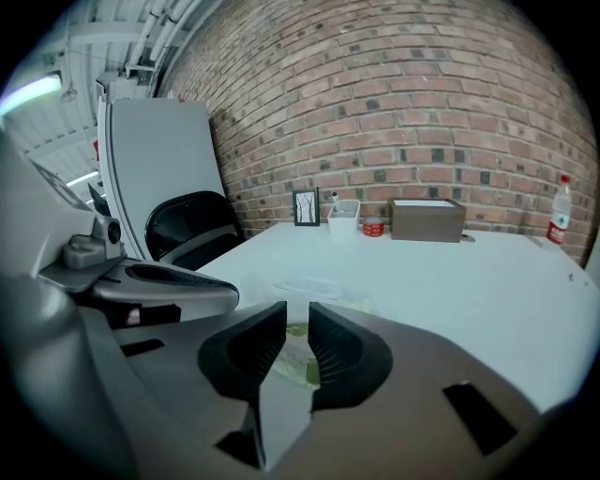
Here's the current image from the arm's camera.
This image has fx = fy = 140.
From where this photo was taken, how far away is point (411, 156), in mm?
It's roughly 327 millimetres from the lens.
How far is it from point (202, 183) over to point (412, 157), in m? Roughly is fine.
They're about 0.87 metres apart.
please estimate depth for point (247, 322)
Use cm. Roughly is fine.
Looks like 6 centimetres.
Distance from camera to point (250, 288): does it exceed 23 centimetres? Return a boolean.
true
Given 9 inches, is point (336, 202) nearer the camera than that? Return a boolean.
false
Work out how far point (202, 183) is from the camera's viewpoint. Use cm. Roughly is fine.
It's roughly 61 centimetres from the lens.
